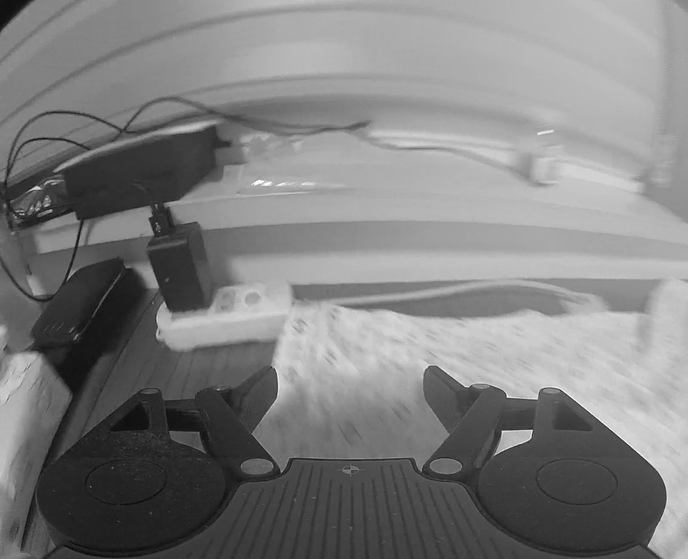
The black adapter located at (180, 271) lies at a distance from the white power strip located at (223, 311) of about 5.3 cm.
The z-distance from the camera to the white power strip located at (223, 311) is 26.2 cm.
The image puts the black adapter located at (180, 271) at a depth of 22.8 cm.
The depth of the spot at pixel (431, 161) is 31.7 cm.
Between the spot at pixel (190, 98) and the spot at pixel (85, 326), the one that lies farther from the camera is the spot at pixel (190, 98).
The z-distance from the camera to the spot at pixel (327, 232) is 30.5 cm.
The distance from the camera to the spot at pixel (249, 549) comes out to 3.6 cm.
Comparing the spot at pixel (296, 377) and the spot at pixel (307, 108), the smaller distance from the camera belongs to the spot at pixel (296, 377).
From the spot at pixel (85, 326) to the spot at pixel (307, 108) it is 29.8 cm.
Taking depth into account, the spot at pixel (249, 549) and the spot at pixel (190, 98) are 37.1 cm apart.
